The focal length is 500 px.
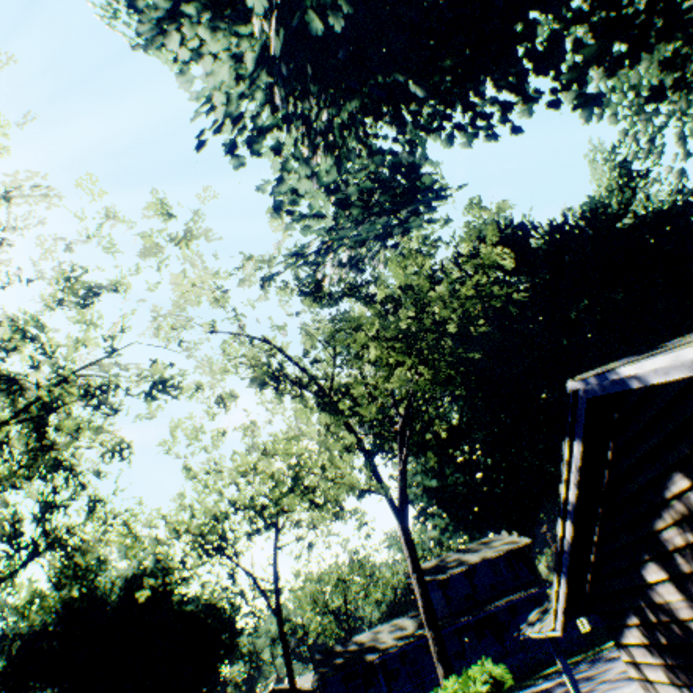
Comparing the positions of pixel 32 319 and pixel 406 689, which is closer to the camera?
pixel 32 319

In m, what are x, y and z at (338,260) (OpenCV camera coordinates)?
(-0.14, -1.92, 10.86)

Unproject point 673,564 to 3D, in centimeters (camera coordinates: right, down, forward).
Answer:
(376, 248, 574)

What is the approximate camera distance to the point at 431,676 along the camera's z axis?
38.2m

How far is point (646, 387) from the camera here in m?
5.02

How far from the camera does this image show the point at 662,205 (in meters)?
28.8

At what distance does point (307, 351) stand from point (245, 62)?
1712 cm

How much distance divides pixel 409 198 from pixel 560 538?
643cm

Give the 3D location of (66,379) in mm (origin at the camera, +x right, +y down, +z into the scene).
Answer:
(-9106, 1003, 17095)

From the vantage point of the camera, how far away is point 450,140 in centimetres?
1172

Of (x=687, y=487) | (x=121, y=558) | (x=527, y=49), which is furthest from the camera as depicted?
(x=121, y=558)

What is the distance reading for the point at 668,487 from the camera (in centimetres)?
528

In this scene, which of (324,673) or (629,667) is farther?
(324,673)

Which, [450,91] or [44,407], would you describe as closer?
[450,91]

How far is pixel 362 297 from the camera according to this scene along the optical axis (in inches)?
891

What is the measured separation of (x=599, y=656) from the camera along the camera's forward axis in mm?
30770

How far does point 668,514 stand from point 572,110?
192 inches

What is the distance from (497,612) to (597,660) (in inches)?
592

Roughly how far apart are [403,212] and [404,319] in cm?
1382

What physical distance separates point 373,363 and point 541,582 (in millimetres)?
31521

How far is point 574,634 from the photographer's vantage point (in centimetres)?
3818

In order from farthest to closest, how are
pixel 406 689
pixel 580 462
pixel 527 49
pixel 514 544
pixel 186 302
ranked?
pixel 514 544, pixel 406 689, pixel 186 302, pixel 527 49, pixel 580 462

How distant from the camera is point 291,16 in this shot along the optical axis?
5.82m
